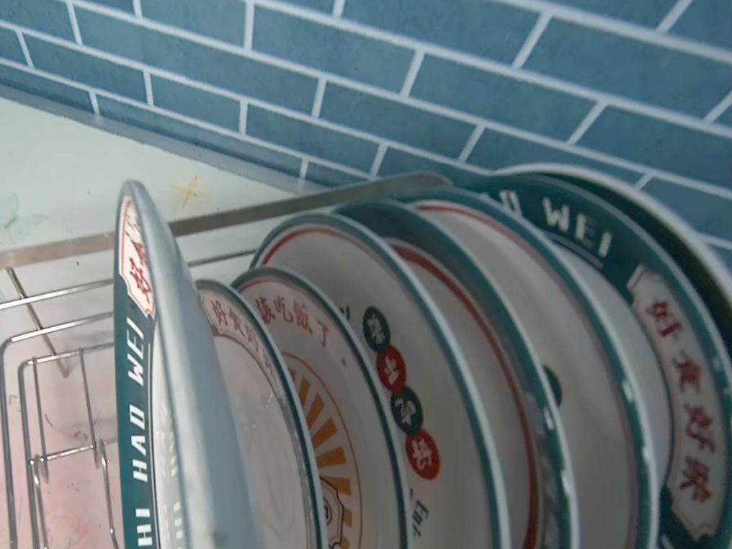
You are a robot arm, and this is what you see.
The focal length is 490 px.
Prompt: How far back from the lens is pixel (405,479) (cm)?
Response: Around 17.1 cm

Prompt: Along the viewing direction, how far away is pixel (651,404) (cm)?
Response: Around 20.1 cm

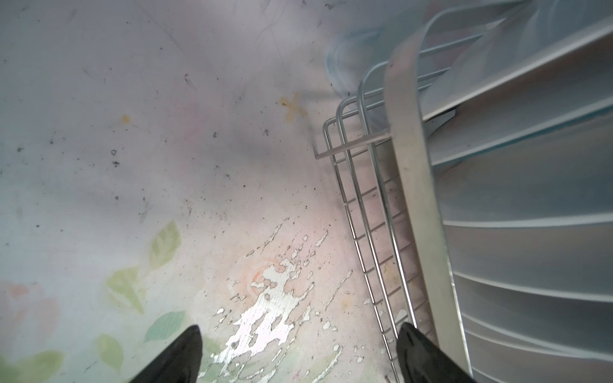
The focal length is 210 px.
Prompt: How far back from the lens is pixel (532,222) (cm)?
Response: Around 8.5 cm

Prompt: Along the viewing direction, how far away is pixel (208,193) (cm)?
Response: Around 15.6 cm

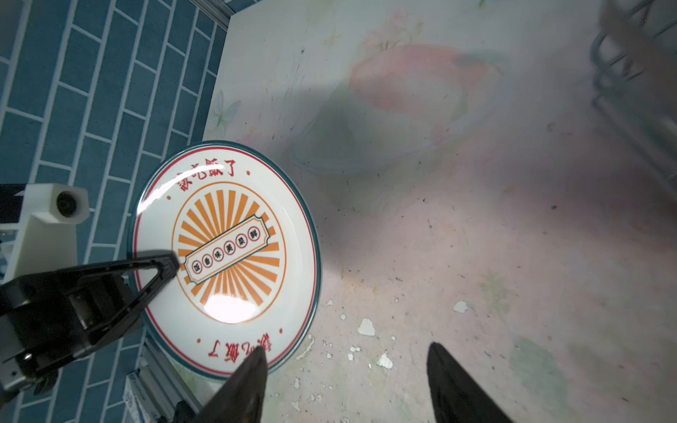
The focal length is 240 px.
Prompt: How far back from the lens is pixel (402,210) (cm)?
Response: Around 25.7 cm

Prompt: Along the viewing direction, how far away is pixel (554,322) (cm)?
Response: Around 18.1 cm

